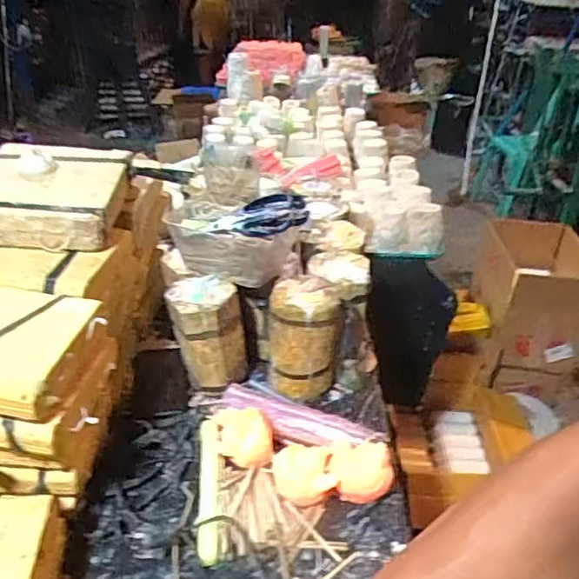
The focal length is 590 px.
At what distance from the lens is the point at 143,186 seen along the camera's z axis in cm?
88.9

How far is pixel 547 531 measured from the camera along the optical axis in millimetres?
359

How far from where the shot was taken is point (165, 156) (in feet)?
7.883

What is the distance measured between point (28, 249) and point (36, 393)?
24.0 centimetres

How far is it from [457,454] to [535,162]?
165.2 cm

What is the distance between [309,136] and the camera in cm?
166.2

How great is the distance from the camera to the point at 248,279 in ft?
2.577

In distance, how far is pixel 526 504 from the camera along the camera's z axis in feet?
1.195

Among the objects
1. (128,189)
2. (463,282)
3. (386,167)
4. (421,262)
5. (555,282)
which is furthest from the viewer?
(463,282)

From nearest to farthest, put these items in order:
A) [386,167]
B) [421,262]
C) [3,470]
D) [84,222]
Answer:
[3,470], [84,222], [421,262], [386,167]

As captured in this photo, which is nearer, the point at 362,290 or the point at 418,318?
the point at 362,290

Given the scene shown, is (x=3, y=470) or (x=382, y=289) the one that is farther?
(x=382, y=289)

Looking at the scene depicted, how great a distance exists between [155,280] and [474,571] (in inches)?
27.29

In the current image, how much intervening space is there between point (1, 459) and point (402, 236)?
0.875 meters

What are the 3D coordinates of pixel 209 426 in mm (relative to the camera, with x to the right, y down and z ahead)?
(-101, 173, 744)

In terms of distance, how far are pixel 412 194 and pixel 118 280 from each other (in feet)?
2.404

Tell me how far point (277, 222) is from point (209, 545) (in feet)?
1.292

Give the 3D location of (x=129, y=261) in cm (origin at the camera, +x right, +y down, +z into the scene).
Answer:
(-22.7, -4.0, 83.8)

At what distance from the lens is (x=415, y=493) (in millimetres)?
1398

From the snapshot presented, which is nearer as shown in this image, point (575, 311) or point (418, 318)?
point (418, 318)

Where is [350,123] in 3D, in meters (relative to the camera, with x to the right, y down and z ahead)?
(0.185, -0.501, 1.783)

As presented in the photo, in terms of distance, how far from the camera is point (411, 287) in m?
1.235

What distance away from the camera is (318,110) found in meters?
1.844
